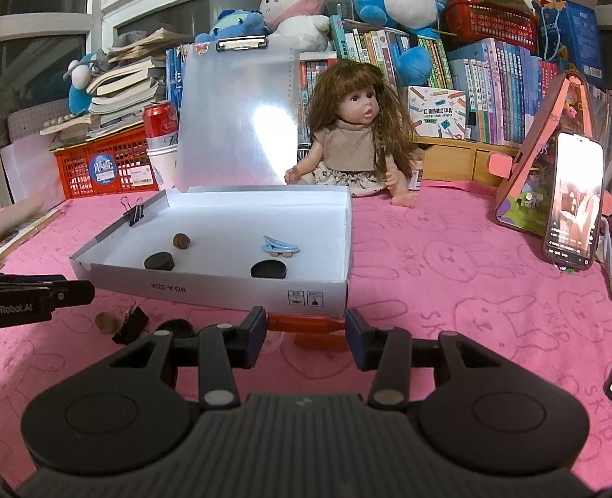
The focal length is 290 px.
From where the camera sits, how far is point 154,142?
0.45 metres

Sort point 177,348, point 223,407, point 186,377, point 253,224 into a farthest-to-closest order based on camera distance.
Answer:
point 253,224, point 186,377, point 177,348, point 223,407

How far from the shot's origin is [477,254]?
29.6 centimetres

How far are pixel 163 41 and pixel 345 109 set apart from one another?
411mm

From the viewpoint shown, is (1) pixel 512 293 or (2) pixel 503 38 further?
(2) pixel 503 38

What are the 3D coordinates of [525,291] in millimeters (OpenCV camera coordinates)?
(226, 44, 234)

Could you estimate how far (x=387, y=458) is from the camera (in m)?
0.04

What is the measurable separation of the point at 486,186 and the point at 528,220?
0.558 feet

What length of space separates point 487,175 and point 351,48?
36.4 cm

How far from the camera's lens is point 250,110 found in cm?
47.6

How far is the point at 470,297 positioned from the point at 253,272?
207 mm

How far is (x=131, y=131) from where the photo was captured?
492 mm

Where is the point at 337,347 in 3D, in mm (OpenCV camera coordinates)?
(23, 70, 199)

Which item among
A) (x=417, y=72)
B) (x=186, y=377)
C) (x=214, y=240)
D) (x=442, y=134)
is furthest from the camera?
(x=442, y=134)

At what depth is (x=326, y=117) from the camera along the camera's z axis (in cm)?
42.4

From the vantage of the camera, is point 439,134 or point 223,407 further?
point 439,134

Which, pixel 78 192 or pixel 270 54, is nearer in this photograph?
pixel 270 54

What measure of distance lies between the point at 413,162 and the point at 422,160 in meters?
0.03

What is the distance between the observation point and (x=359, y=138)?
430 mm

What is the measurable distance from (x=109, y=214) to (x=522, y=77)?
888 mm

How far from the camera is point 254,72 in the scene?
0.46 metres

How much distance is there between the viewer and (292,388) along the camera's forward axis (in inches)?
6.72

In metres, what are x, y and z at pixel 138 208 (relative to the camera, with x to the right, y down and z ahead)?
(-0.243, -0.058, 0.368)
